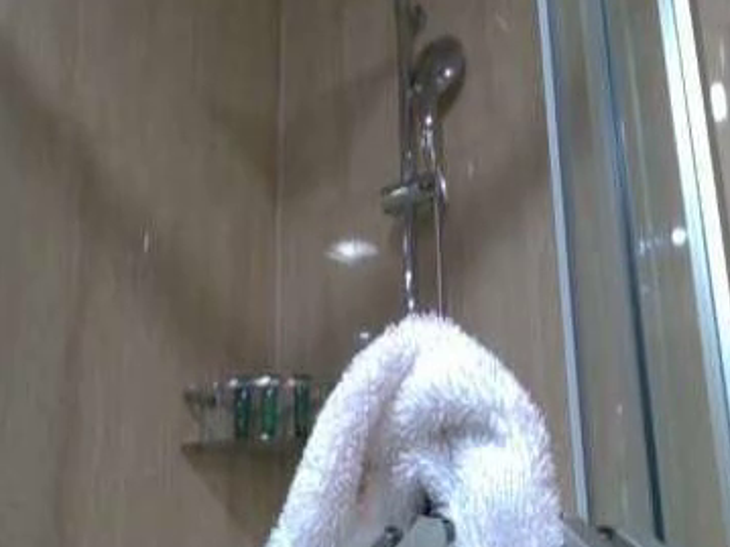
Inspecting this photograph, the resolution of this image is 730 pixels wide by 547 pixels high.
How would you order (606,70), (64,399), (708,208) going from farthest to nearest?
1. (64,399)
2. (708,208)
3. (606,70)

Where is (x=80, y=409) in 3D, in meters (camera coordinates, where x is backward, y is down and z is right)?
(-1.056, 0.155, -0.424)

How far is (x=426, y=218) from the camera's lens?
1159 millimetres

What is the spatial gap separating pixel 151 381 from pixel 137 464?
105mm

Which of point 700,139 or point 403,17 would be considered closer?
point 700,139

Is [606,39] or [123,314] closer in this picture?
[606,39]

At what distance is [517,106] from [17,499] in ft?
2.810

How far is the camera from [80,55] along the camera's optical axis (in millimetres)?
1161

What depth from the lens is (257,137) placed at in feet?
4.662

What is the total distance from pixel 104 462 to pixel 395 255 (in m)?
0.525

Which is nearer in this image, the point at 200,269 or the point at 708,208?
the point at 708,208

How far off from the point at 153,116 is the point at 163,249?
0.183 m

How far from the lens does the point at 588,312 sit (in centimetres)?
50.2

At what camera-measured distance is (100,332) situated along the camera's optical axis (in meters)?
1.102

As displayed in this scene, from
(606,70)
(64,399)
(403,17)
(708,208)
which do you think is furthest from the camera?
(403,17)

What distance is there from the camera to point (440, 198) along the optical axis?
3.754ft

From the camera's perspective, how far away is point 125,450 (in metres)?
1.094

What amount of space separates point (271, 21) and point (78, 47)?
462 mm

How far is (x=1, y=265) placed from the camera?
1013 millimetres

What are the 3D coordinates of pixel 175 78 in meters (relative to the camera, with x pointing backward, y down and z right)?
(-1.295, -0.273, -0.346)

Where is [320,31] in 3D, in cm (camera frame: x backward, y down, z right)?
(-145.7, -39.1, -9.1)

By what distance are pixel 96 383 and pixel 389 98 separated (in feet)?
2.053

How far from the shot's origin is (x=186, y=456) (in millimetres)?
1172
